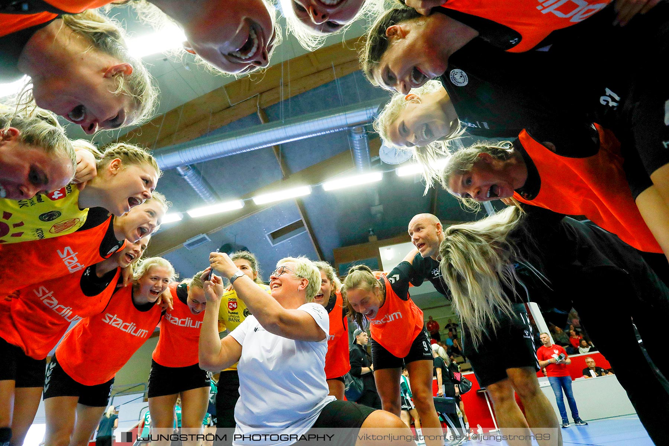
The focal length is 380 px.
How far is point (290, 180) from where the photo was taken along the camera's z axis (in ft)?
29.7

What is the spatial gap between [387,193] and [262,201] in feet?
13.1

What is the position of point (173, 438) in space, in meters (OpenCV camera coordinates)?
(-1.55, 2.09, 3.68)

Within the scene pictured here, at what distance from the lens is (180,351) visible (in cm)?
309

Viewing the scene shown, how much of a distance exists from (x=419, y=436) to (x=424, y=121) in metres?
5.47

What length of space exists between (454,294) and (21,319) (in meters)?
2.55

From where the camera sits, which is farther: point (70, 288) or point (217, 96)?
point (217, 96)

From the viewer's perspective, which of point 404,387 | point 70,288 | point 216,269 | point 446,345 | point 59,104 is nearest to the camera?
point 59,104

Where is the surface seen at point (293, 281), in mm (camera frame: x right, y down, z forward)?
(-220, 314, 2043)

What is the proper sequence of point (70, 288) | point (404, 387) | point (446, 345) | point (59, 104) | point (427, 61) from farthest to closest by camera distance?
point (446, 345) > point (404, 387) > point (70, 288) > point (427, 61) > point (59, 104)

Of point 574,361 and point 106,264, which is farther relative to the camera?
point 574,361

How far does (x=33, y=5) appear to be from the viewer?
32.0 inches

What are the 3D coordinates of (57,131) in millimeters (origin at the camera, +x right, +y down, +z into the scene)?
(-1125, -374, 1548)

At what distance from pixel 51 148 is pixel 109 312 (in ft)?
5.77

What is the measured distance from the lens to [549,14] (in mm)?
1047

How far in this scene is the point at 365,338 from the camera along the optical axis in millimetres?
7008

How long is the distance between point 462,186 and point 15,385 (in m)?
2.76

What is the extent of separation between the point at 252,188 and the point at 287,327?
807 cm

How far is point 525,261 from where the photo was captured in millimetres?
1990

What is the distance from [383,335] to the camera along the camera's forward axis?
3.21 metres

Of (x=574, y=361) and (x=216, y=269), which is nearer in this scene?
(x=216, y=269)

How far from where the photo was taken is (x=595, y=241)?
78.9 inches

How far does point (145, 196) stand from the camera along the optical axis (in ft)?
7.19
